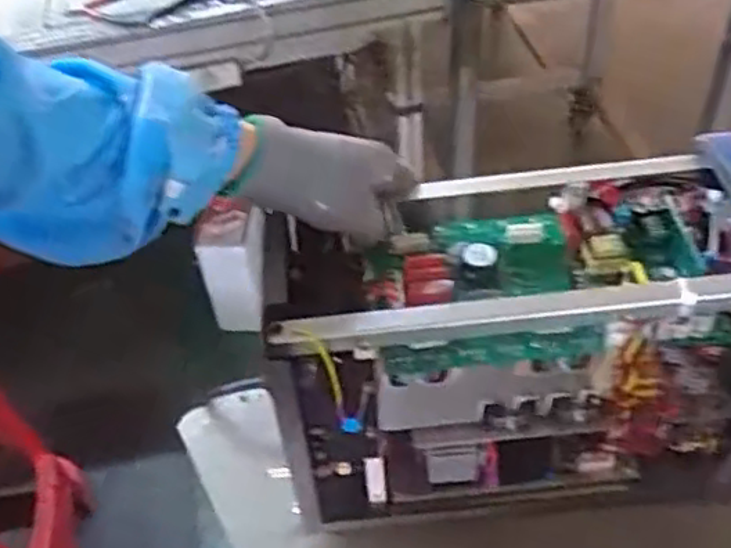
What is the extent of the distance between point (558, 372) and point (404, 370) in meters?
0.103

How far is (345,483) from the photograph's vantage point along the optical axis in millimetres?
661

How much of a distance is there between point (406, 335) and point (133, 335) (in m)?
1.416

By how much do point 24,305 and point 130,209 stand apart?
1.495 metres

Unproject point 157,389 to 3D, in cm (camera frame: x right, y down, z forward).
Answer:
(-44.5, 24.7, 175.0)

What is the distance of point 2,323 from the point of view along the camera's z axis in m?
1.790

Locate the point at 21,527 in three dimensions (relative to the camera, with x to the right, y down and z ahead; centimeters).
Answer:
(-63.2, 46.6, 149.9)

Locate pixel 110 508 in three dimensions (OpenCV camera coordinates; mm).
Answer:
(-473, 435, 1518)

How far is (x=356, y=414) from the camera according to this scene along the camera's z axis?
1.785 feet

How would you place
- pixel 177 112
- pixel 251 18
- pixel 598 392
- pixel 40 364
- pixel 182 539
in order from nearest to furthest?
pixel 177 112, pixel 598 392, pixel 251 18, pixel 182 539, pixel 40 364

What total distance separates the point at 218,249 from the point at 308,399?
3.477 feet

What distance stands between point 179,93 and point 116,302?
1459 mm

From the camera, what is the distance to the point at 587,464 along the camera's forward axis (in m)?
0.633

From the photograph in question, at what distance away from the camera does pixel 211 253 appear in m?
1.600

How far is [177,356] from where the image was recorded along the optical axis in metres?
1.783

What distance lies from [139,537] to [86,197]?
1.161m

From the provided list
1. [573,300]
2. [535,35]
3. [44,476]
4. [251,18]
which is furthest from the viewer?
[535,35]

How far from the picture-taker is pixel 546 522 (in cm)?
66.1

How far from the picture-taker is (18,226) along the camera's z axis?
0.476m

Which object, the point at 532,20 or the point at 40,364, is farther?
the point at 532,20

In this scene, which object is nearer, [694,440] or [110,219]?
[110,219]

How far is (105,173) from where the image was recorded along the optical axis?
0.462m

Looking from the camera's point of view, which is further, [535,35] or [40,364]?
[535,35]
